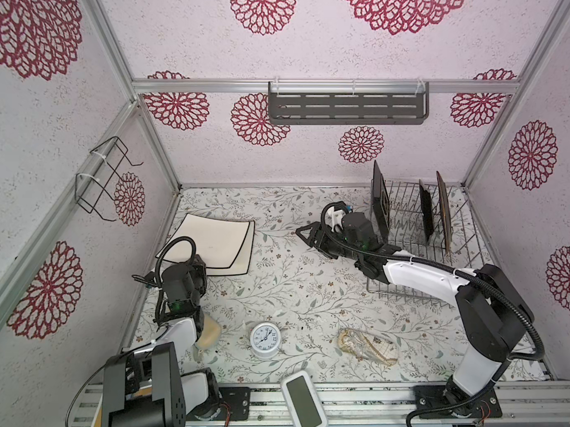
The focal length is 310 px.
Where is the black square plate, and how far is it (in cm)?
(380, 203), 92.2 cm
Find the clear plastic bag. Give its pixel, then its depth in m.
(365, 347), 0.815 m
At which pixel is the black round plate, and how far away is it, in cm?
(426, 197), 95.3 cm
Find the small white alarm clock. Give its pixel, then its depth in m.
(265, 339), 0.823 m
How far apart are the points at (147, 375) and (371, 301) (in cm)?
63.5
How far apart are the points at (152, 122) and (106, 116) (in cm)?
19.6
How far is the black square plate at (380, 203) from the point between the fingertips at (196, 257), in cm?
56.5
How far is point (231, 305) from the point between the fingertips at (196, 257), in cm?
18.1
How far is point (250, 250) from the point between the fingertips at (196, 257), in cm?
18.9
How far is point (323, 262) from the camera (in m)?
1.018
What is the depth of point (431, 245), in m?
1.032
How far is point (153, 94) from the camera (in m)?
0.971
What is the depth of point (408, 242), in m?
1.044
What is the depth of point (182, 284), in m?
0.677
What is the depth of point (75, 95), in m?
0.743
